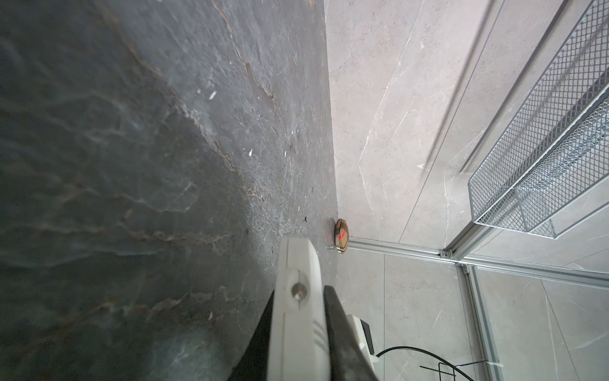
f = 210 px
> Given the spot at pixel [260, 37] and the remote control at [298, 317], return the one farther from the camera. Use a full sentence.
Of the spot at pixel [260, 37] and the remote control at [298, 317], the one farther from the camera is the spot at pixel [260, 37].
